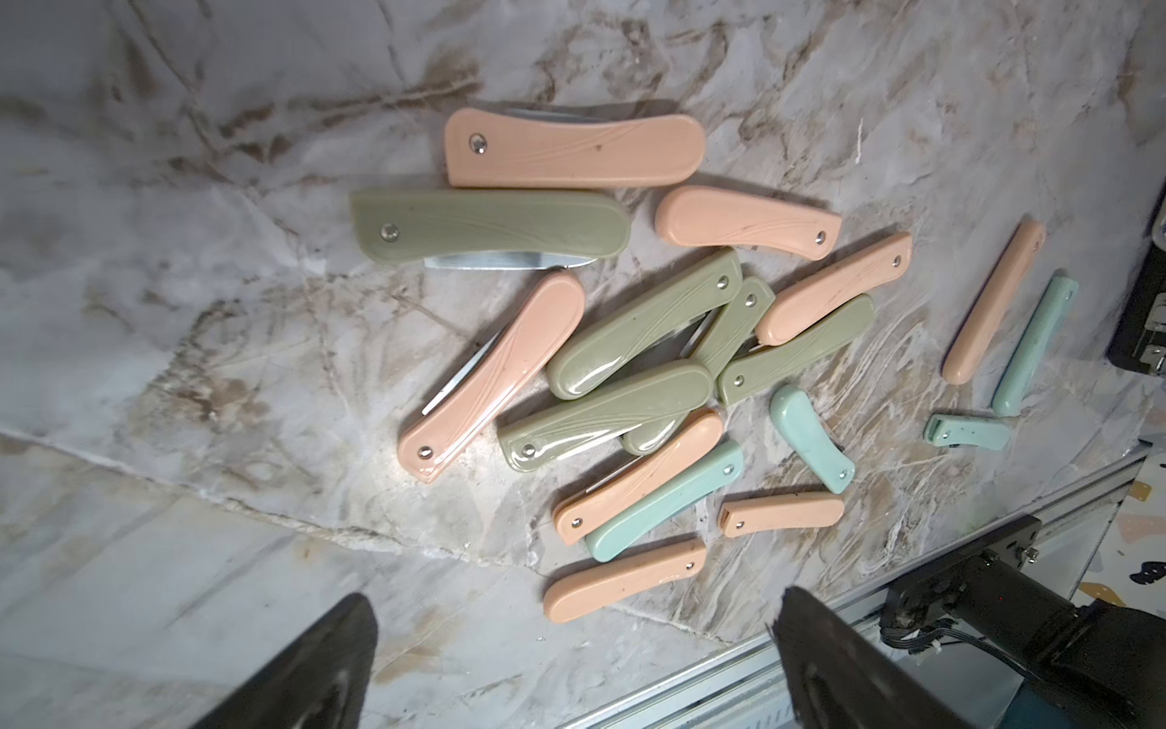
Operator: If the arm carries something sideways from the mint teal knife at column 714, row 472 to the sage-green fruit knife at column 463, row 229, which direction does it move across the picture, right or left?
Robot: left
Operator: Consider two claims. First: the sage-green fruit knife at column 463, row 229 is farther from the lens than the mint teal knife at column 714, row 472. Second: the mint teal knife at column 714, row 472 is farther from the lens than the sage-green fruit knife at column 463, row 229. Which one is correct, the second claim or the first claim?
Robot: the second claim
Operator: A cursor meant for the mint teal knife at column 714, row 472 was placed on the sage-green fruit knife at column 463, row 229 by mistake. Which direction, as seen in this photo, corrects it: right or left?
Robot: right
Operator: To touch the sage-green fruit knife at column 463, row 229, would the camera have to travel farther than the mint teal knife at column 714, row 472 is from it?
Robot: no
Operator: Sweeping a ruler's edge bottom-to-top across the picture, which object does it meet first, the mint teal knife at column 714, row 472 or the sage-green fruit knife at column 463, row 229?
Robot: the mint teal knife
